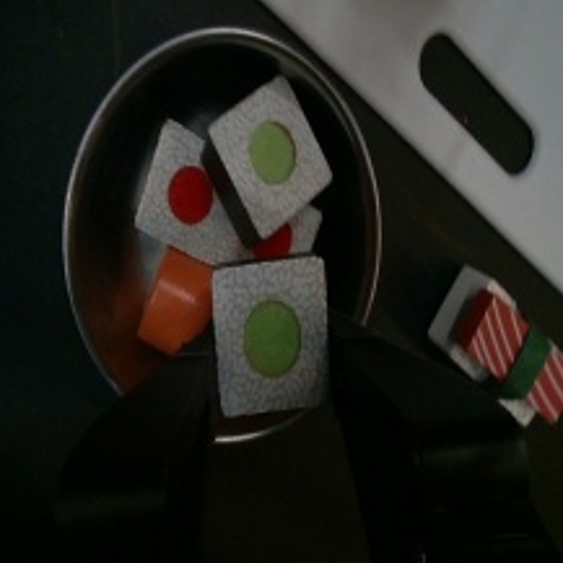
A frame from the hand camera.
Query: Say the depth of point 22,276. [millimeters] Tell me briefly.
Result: The distance from the camera to point 22,276 is 174 mm.
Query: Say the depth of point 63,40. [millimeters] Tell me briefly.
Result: The distance from the camera to point 63,40 is 162 mm.
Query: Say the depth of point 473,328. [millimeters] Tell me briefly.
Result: The distance from the camera to point 473,328 is 193 mm.
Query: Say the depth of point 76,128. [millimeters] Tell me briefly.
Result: The distance from the camera to point 76,128 is 168 mm.
